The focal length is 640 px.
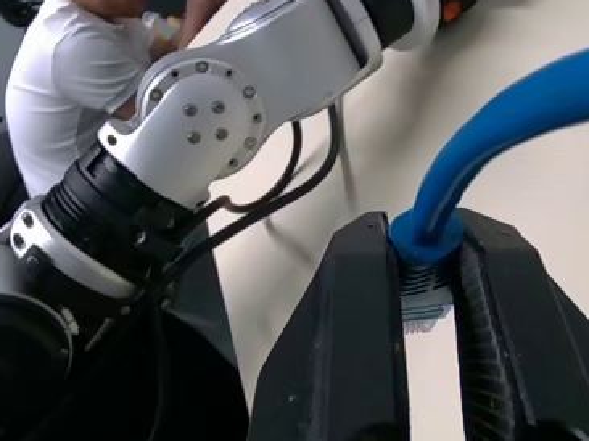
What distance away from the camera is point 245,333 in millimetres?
351

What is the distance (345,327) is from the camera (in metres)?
0.068

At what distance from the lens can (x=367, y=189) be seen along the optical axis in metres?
0.332

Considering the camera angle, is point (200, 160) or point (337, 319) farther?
point (200, 160)

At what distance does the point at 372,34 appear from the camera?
0.961 feet

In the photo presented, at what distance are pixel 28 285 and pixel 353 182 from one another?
0.164 meters

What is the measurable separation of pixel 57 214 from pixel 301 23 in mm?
135

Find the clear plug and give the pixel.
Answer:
[425,298]

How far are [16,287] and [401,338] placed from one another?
247 millimetres

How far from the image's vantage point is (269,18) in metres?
0.278

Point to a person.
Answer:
[87,61]

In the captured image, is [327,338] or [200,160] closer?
[327,338]

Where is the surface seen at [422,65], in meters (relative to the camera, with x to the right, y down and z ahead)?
(0.072, -0.088, 0.350)

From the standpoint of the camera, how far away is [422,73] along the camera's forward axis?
34.6cm

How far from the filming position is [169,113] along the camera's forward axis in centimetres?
26.7

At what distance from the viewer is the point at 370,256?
0.079 meters

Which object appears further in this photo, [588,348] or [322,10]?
[322,10]

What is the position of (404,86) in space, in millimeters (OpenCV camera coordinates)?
(63, -76, 353)

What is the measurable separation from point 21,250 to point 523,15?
0.261 m
